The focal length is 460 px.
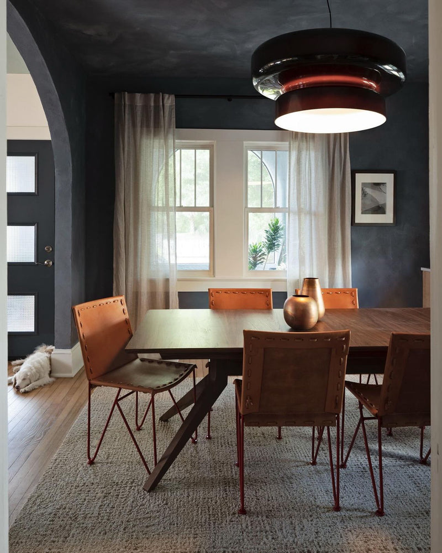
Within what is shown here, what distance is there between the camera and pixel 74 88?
4.25m

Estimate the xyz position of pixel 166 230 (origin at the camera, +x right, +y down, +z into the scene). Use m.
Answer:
(-0.57, -0.47, 4.72)

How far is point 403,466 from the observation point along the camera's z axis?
2.47 metres

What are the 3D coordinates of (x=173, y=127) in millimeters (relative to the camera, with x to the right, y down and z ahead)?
(-485, -1508, 4656)

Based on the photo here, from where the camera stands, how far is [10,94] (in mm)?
4602

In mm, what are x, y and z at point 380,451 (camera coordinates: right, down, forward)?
(705, 770, 2023)

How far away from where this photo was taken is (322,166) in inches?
187

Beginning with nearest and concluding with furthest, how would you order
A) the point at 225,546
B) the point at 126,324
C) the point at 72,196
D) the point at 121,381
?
the point at 225,546, the point at 121,381, the point at 126,324, the point at 72,196

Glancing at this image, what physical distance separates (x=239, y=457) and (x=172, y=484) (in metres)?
0.41

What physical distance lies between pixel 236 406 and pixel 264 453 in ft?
1.62

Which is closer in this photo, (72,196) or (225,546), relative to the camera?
(225,546)

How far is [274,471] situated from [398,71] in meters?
2.00

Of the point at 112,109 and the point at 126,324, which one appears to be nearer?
the point at 126,324

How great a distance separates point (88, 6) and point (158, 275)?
242 cm

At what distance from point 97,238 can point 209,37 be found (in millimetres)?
2206

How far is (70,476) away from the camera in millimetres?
2365

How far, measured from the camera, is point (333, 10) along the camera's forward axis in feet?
11.2

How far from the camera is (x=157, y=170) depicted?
4.67m

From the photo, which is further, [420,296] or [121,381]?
[420,296]

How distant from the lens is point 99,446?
8.16 feet

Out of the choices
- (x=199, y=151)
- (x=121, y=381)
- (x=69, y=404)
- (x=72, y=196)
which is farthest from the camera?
(x=199, y=151)

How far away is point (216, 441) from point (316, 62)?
2.12 meters

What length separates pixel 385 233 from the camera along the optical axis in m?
4.97
